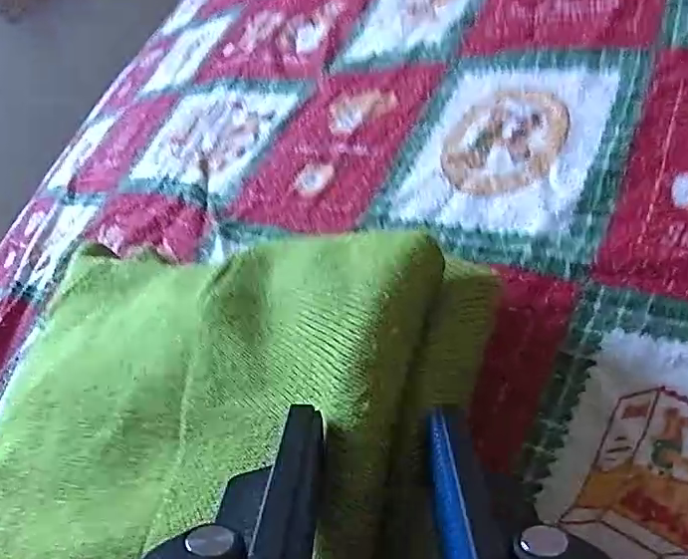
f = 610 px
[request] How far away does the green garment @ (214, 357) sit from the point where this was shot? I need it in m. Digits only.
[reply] 0.159
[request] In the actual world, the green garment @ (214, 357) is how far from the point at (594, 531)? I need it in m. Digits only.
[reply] 0.105
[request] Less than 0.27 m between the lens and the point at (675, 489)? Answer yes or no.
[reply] Yes.
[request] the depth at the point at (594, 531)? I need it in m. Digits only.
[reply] 0.122
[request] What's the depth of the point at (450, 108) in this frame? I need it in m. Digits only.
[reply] 0.230
